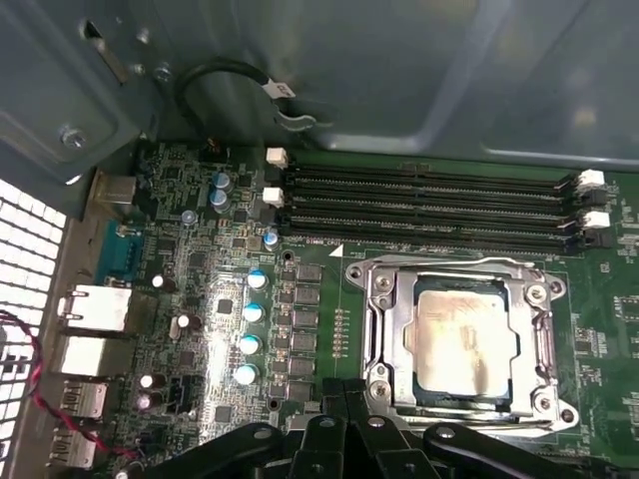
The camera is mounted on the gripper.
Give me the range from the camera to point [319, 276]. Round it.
Close to 18 cm.
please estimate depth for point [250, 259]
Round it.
About 19 cm from the camera.
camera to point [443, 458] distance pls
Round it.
The depth is 10 cm.
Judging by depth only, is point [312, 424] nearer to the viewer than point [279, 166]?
yes
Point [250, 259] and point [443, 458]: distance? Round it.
I'd say 12 cm.
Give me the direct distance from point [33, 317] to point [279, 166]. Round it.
Just about 11 cm.
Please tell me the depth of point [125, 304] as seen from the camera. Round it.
15 cm, roughly.
